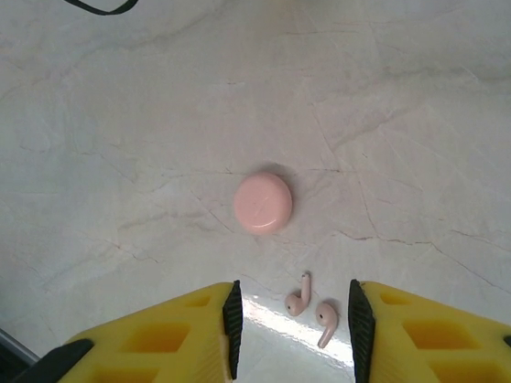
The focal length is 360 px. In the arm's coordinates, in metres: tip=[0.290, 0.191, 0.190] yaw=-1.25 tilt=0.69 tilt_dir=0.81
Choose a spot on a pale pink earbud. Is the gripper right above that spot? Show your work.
Pale pink earbud: pixel (296, 304)
Spot straight below the gripper: (385, 244)
Error right in the picture ~ -0.067 m
Error up in the picture ~ -0.046 m
Picture right, in the arm's axes = (cos(yaw), sin(yaw)) = (cos(-1.25), sin(-1.25)) = (0.315, -0.949)
Picture up, in the arm's axes = (-sin(yaw), cos(yaw)) = (0.949, 0.315)
Move = error right * picture right + error up * picture up = -0.067 * (0.315, -0.949) + (-0.046) * (0.949, 0.315) = (-0.065, 0.049) m
Target = tip + move = (0.290, 0.191) + (-0.065, 0.049) = (0.225, 0.240) m
Length of the move = sqrt((-0.065)**2 + 0.049**2) = 0.081 m
Lined up (within 0.02 m)? 0.081 >= 0.02, so no
